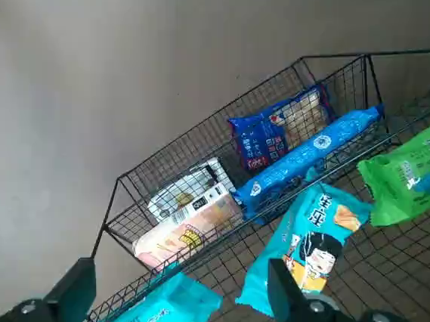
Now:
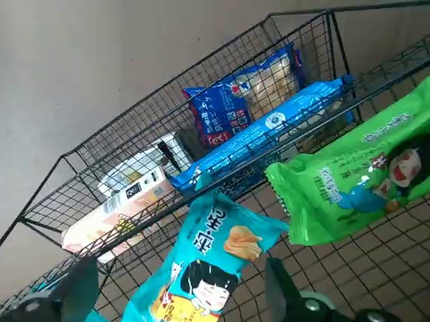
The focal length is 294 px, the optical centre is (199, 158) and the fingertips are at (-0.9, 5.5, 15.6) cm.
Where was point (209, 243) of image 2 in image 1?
[323, 218]
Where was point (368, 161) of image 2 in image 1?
out of view
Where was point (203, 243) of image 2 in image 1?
[318, 217]
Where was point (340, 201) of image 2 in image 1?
[416, 186]
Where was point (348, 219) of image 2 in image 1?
[421, 200]
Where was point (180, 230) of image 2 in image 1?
[298, 209]
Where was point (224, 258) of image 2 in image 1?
[334, 229]
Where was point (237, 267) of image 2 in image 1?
[344, 235]
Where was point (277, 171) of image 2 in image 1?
[365, 166]
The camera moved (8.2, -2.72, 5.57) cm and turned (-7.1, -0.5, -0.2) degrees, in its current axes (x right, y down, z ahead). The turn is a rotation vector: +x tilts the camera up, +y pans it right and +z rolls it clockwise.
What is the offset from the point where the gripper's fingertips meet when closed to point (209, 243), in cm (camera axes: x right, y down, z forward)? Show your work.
Same point in image 1: (323, 218)
Lens distortion: small
With the camera's turn undone = (323, 218) rotated by (7.1, 0.5, 0.2) degrees = (324, 181)
Disparity in x = 324 - 209 = 115 px
Pixels from centre = 324 - 199 = 125 px
Depth = (focal length * move right - pixels from centre * move ahead) / disparity = (294 * 8.2 - 125 * 5.57) / 115 = (2410.8 - 696.25) / 115 = 1714.55 / 115 = 14.9 cm
Right of the camera = (x - centre x) * depth / focal length = (209 - 199) * 14.9 / 294 = 0.5 cm
Down from the camera = (y - centre y) * depth / focal length = (243 - 158) * 14.9 / 294 = 4.3 cm
Offset = (right, down, depth) - fingertips = (0.5, 4.3, 14.9) - (-0.9, 5.5, 15.6) = (1.4, -1.2, -0.7) cm
Would the fingertips close on that exact spot? maybe
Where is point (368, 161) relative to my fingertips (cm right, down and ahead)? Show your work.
Same point in image 1: out of view, so can't triangulate
Estimated depth ≈ 13.8 cm
Right of the camera = (x - centre x) * depth / focal length = (368 - 199) * 13.8 / 294 = 7.9 cm
Down from the camera = (y - centre y) * depth / focal length = (161 - 158) * 13.8 / 294 = 0.1 cm
Offset = (right, down, depth) - fingertips = (7.9, 0.1, 13.8) - (-0.9, 5.5, 15.6) = (8.8, -5.4, -1.8) cm
Would the fingertips close on that exact spot? no
